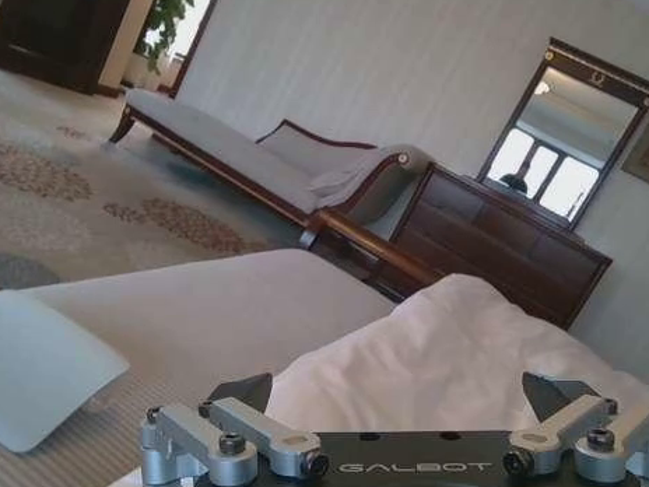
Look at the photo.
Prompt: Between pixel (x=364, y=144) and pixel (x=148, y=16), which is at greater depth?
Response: Pixel (x=148, y=16).

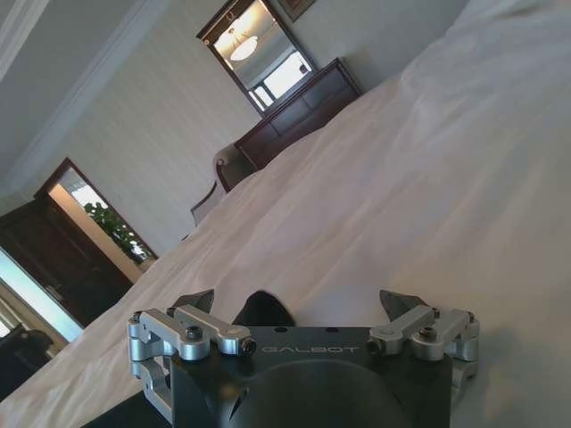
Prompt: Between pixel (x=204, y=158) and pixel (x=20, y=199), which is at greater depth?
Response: Pixel (x=20, y=199).

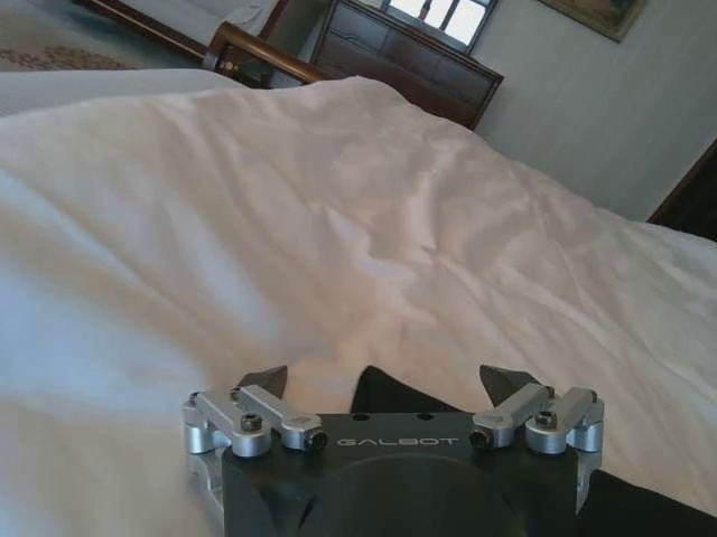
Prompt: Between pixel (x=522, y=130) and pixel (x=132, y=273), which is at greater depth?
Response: Pixel (x=522, y=130).

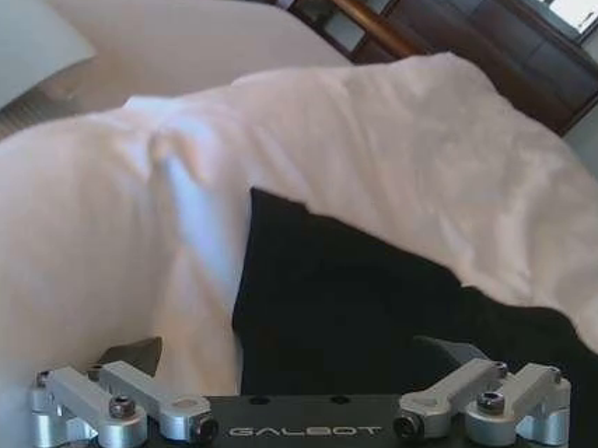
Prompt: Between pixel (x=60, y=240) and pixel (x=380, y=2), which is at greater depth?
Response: Pixel (x=380, y=2).

